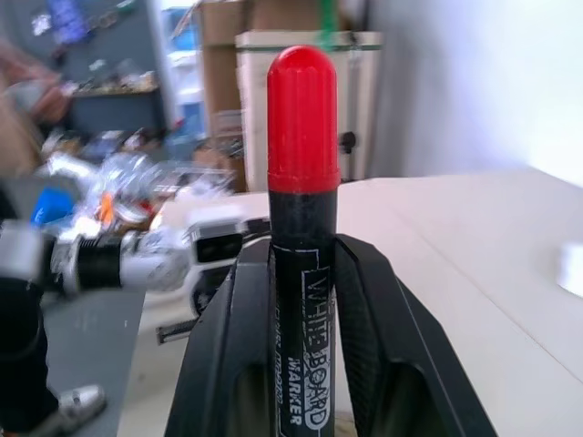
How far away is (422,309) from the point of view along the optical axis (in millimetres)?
69

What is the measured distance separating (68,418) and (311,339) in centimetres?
110.0

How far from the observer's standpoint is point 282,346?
9.6 centimetres

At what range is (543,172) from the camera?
731 millimetres

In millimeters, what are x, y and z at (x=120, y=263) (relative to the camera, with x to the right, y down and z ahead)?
(-152, 42, 326)

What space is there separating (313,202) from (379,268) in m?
0.021

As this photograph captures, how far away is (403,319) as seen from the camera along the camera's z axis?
65 millimetres

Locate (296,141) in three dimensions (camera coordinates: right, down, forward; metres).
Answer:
(0.002, -0.018, 0.084)

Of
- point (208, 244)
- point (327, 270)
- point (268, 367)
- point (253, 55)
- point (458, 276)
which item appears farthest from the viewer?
point (253, 55)

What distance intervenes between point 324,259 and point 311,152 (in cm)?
2.6

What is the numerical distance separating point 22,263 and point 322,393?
0.308 meters

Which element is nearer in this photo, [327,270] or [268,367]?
[268,367]

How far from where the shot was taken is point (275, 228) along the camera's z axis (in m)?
0.089

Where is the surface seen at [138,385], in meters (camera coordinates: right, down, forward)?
(-0.129, 0.146, 0.311)

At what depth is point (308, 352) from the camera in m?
0.096

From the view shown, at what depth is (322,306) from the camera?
3.66 inches

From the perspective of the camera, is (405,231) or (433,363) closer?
(433,363)

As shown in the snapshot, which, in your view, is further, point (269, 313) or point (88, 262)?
point (88, 262)

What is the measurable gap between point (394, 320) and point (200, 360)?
3.5 cm

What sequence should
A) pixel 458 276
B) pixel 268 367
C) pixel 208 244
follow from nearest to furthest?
pixel 268 367, pixel 208 244, pixel 458 276

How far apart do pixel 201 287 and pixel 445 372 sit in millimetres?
251

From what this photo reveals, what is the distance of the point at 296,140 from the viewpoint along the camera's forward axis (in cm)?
8.3

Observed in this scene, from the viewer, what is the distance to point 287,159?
0.277 ft
